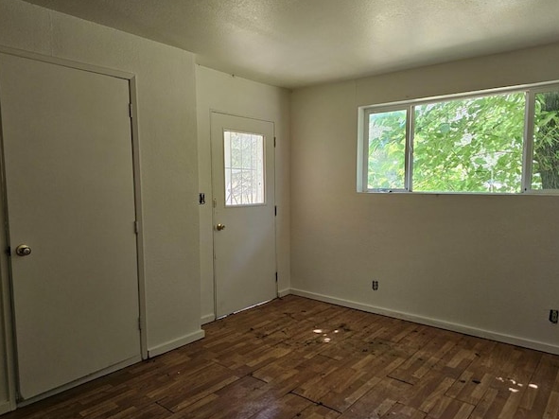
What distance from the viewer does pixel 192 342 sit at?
3.22 metres

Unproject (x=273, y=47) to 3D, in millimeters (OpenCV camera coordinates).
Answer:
(-44, -1261, 2948)

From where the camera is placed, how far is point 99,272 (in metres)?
2.62

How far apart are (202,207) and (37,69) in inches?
66.8

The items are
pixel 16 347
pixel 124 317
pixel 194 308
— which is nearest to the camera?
pixel 16 347

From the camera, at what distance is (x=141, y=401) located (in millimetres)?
2350

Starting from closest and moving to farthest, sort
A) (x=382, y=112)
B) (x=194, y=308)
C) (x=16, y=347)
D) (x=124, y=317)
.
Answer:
1. (x=16, y=347)
2. (x=124, y=317)
3. (x=194, y=308)
4. (x=382, y=112)

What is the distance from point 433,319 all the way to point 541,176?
1555 mm

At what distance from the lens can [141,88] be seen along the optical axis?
283cm

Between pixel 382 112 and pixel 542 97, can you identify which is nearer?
pixel 542 97

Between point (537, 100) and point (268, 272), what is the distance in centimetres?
303

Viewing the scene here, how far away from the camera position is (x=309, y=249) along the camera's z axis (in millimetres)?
4434

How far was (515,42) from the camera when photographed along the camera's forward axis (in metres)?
2.83

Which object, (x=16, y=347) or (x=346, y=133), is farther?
(x=346, y=133)

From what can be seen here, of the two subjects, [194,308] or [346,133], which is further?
[346,133]

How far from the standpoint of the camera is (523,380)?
254 cm

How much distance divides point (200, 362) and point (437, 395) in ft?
5.54

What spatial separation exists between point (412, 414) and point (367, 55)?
105 inches

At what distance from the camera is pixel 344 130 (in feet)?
13.3

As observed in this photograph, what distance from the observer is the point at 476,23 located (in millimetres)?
2481

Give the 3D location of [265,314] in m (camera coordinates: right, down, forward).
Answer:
(-0.15, 1.10, 3.91)

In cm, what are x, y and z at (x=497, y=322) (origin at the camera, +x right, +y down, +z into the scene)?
(187, 98, 319)

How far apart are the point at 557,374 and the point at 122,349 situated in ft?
10.3
